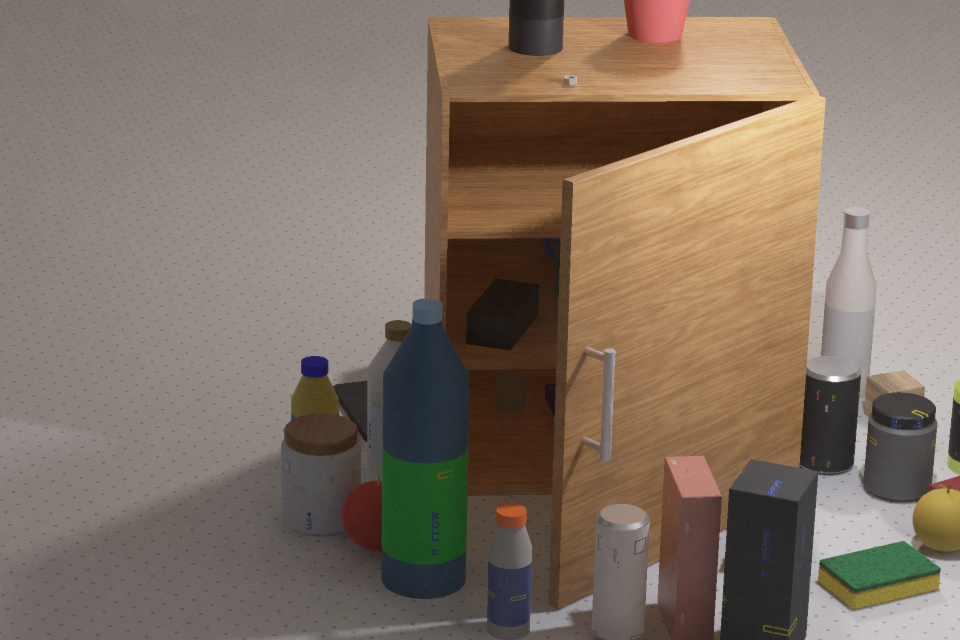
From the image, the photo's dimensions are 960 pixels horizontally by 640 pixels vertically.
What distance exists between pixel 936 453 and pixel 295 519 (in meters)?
0.762

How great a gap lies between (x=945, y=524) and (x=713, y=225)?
1.368 feet

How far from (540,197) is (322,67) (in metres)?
1.490

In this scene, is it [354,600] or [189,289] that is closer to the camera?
[354,600]

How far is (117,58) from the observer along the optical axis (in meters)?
4.552

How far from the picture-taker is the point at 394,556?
113.96 inches

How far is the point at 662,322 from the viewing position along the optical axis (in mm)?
2866

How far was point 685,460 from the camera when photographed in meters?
2.830

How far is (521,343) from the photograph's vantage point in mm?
3112

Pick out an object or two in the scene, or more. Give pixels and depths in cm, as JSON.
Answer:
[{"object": "bottle", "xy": [425, 461], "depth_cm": 283.9}, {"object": "block", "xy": [502, 314], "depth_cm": 308.8}]

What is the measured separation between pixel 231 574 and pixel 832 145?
1600 mm

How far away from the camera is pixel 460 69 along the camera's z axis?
9.906 feet

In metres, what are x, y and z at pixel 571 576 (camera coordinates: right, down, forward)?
(0.094, 0.263, 2.881)

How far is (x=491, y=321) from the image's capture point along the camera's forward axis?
3087 millimetres

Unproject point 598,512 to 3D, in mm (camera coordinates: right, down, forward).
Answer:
(118, 191, 2800)

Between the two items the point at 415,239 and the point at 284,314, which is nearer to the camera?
the point at 284,314

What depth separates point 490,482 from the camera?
10.291ft

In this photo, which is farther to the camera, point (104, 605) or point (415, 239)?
point (415, 239)
